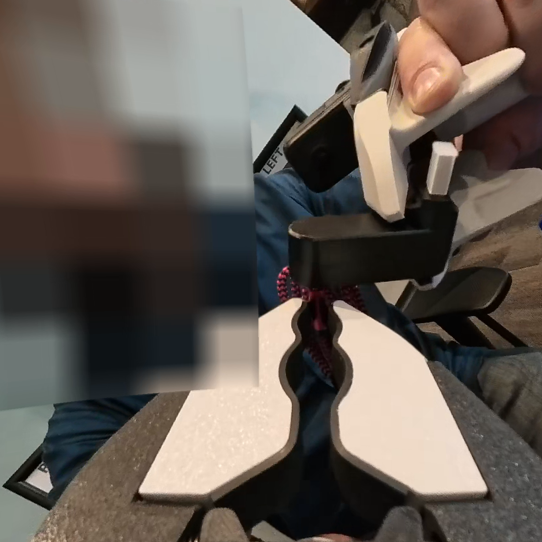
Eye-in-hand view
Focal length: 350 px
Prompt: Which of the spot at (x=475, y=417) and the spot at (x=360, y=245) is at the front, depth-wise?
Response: The spot at (x=475, y=417) is nearer the lens.

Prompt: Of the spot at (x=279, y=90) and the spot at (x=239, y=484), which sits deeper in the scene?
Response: The spot at (x=279, y=90) is farther.

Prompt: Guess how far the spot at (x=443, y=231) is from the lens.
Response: Close to 12.0 cm.

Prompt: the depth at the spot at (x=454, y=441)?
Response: Approximately 6.4 cm.

